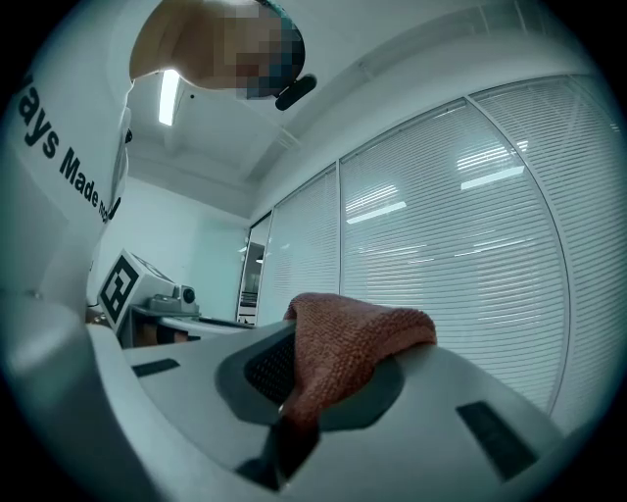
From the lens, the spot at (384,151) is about 84.2 centimetres away.
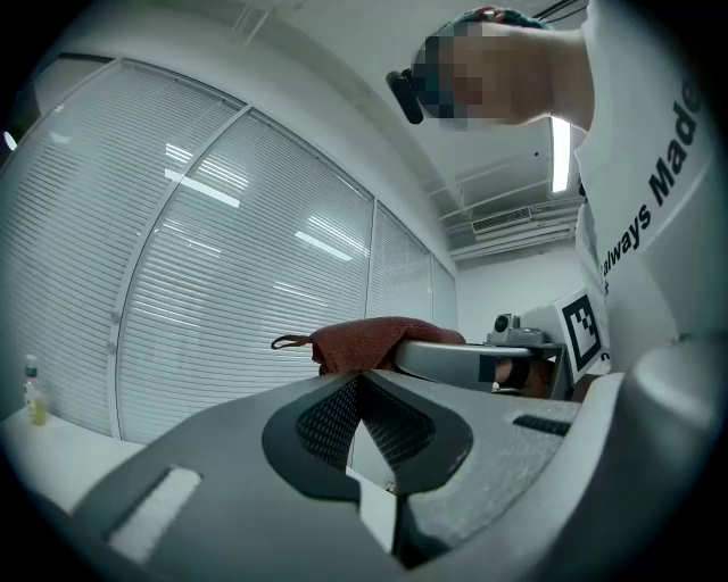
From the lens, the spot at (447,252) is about 247.5 centimetres away.
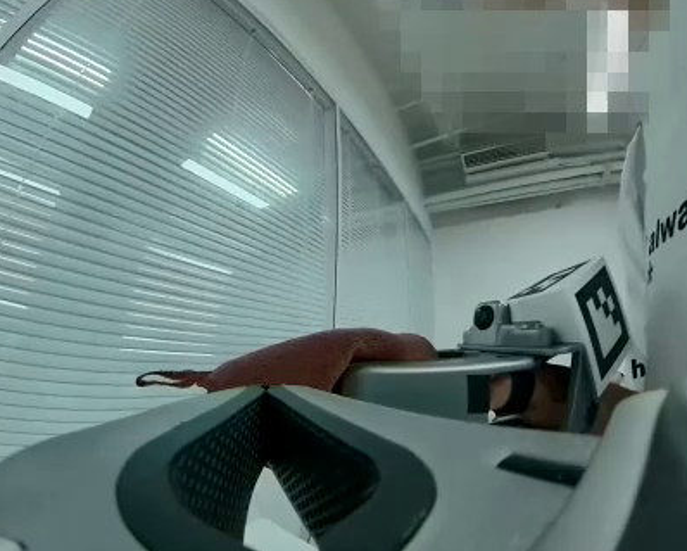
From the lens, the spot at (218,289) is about 54.8 centimetres away.
